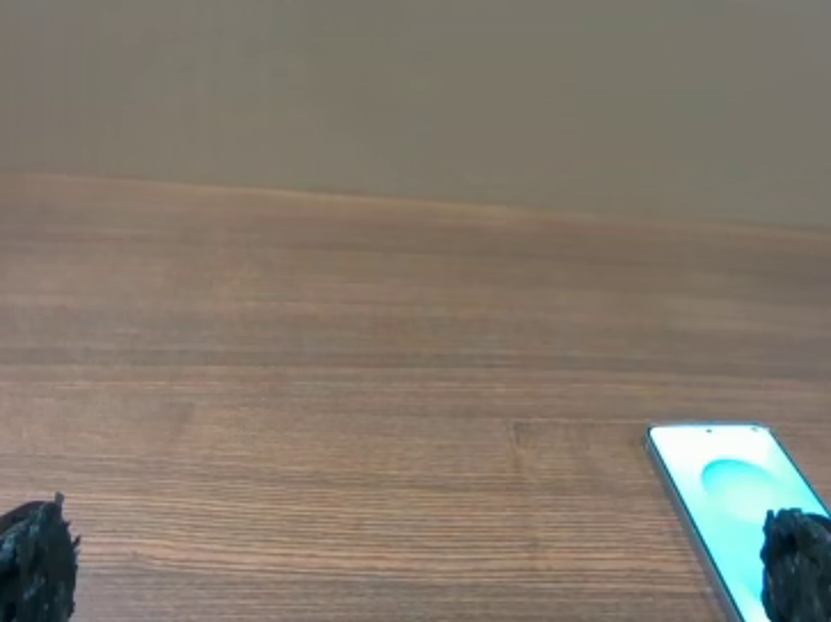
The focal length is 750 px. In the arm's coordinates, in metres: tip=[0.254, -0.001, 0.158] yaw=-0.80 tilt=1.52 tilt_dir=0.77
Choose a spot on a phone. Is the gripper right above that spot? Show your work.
Phone: pixel (735, 479)
Spot straight below the gripper: below the image
Gap right in the image ≈ 0.163 m
Gap up in the image ≈ 0.198 m
Image right, in the arm's axes = (cos(yaw), sin(yaw)) = (cos(-0.80), sin(-0.80)) = (0.697, -0.717)
Image up, in the arm's axes = (-sin(yaw), cos(yaw)) = (0.717, 0.697)
Move = gap right × image right + gap up × image up = 0.163 × (0.697, -0.717) + 0.198 × (0.717, 0.697) = (0.256, 0.021) m
Target = tip + move = (0.254, -0.001) + (0.256, 0.021) = (0.510, 0.020) m
Length of the move = √(0.256² + 0.021²) = 0.257 m
Lined up (within 0.02 m)? 0.257 ≥ 0.02, so no
